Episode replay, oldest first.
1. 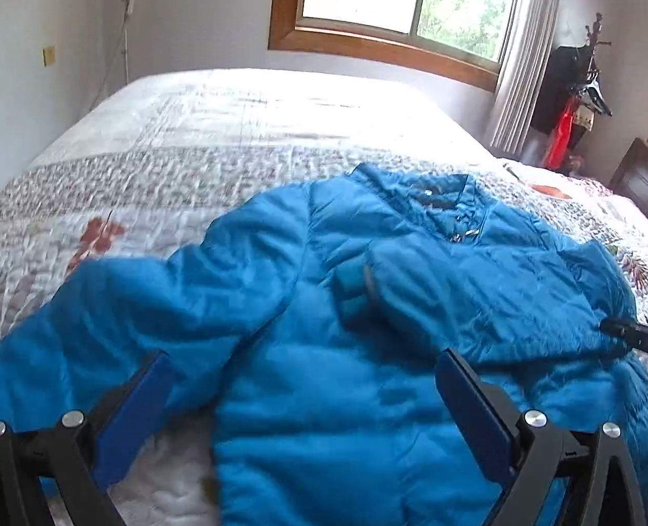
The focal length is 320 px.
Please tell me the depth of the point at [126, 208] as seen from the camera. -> The point at [126, 208] appears at a camera distance of 314 millimeters.
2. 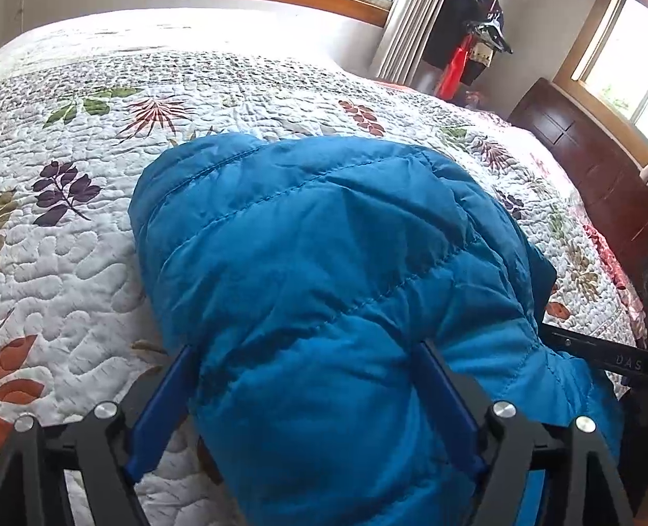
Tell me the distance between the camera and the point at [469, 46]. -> The distance between the lens and the point at [469, 46] is 1686 millimeters.
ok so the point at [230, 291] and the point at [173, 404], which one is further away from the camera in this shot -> Comparing the point at [173, 404] and the point at [230, 291], the more distant object is the point at [230, 291].
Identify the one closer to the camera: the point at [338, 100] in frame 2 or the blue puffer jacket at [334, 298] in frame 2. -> Looking at the point at [338, 100] in frame 2 and the blue puffer jacket at [334, 298] in frame 2, what sits nearer the lens is the blue puffer jacket at [334, 298] in frame 2.
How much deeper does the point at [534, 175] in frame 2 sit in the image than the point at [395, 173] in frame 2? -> Seen from the camera, the point at [534, 175] in frame 2 lies further off than the point at [395, 173] in frame 2 by about 390 millimeters.
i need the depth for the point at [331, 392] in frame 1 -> From the lens, the point at [331, 392] in frame 1 is about 181 millimeters away.
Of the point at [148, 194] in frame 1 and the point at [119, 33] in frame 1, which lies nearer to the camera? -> Between the point at [148, 194] in frame 1 and the point at [119, 33] in frame 1, the lens is nearest to the point at [148, 194] in frame 1.
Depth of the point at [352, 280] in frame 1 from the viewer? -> The point at [352, 280] in frame 1 has a depth from the camera of 245 millimeters.
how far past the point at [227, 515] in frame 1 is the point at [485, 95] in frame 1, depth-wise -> The offset in depth of the point at [485, 95] in frame 1 relative to the point at [227, 515] in frame 1 is 1561 millimeters.
